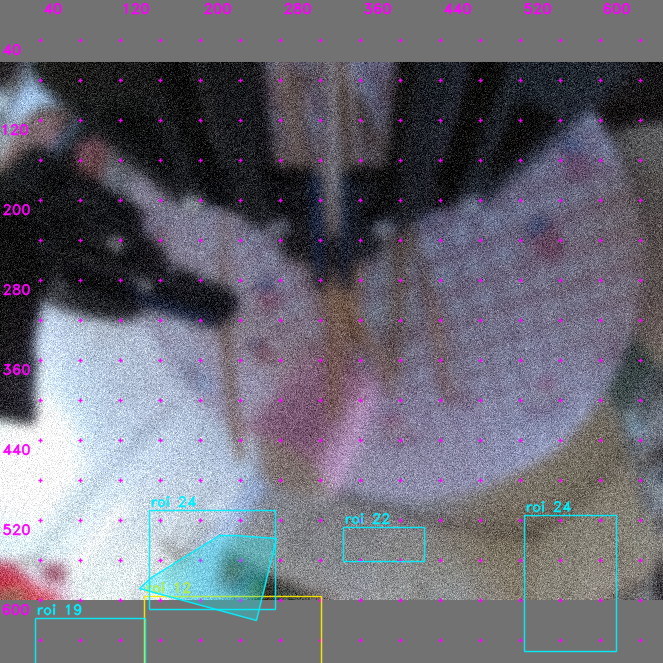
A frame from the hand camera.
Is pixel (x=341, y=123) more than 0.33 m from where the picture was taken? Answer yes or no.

no

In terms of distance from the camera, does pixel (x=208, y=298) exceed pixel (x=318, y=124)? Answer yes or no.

no

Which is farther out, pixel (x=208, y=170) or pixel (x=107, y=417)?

pixel (x=107, y=417)

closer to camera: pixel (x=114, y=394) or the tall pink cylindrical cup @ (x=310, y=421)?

the tall pink cylindrical cup @ (x=310, y=421)

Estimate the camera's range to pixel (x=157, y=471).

0.480 m

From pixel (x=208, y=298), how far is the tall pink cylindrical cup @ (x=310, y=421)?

0.103 m

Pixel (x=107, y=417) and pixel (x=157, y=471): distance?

0.188 m

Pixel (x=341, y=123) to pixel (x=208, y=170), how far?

0.138 m

